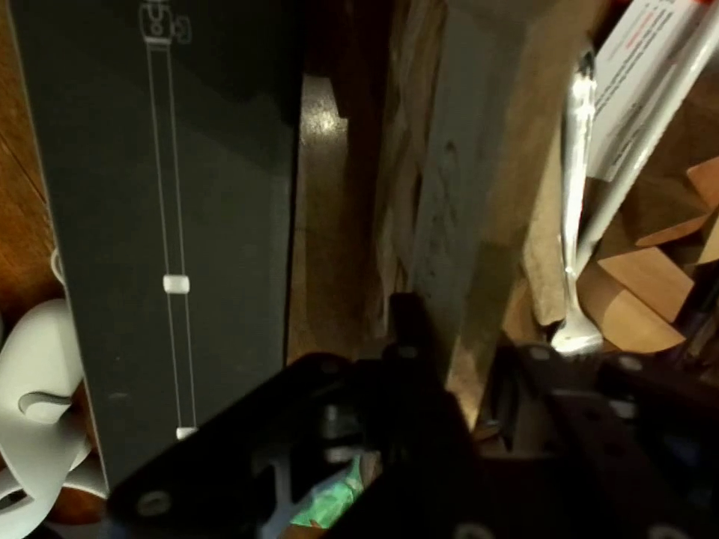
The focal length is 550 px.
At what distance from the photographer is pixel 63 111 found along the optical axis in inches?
6.74

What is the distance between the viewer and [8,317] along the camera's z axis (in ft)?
0.932

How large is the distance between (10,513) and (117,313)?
0.471 ft

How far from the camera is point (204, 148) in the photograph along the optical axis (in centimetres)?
18.4

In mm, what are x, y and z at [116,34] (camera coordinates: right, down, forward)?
(-73, -71, 162)

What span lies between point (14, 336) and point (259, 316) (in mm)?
136

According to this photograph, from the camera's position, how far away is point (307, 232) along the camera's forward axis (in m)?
0.276

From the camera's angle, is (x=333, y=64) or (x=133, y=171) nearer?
(x=133, y=171)

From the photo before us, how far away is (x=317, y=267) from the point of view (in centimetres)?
28.8

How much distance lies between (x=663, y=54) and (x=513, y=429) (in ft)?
0.524

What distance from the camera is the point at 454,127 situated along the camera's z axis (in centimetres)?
11.8

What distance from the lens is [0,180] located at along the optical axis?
0.802 ft

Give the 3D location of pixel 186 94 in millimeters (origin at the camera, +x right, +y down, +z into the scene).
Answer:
(-56, -56, 174)

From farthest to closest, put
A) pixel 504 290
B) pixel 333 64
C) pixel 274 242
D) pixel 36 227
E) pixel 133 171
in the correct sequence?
pixel 36 227 > pixel 333 64 > pixel 274 242 > pixel 133 171 > pixel 504 290

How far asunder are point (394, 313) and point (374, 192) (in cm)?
12.3

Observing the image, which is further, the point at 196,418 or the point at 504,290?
the point at 196,418

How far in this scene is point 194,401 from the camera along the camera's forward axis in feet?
0.793

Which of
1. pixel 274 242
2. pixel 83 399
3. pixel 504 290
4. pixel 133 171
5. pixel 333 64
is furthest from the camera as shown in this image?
pixel 83 399

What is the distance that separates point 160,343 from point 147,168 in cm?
7.6

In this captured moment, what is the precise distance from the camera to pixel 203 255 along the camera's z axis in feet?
0.673

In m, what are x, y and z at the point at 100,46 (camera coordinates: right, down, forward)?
(-0.078, -0.068, 0.163)

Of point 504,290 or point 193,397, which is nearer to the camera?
point 504,290

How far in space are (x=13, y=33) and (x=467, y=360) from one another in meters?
0.160
